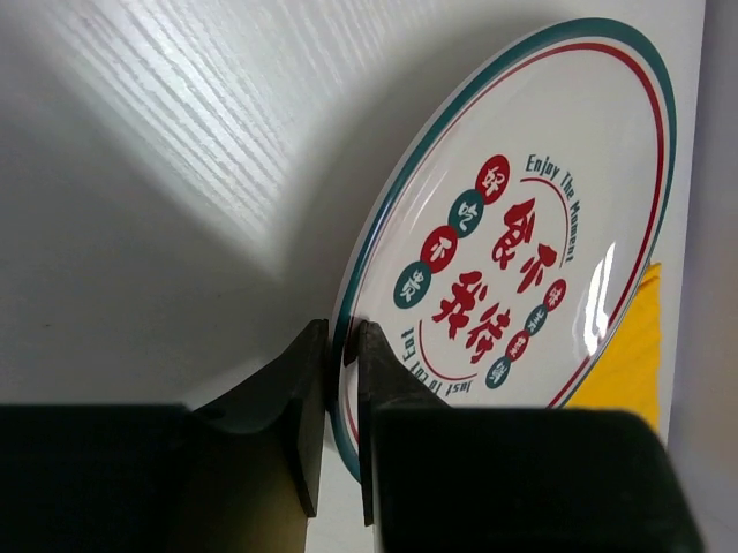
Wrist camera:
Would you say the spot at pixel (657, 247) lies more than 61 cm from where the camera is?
no

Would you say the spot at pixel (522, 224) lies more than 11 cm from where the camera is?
yes

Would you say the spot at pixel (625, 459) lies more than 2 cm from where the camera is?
yes

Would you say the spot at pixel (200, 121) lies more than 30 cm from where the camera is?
no

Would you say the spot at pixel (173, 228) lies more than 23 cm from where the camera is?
no

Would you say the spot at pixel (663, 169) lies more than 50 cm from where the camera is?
no

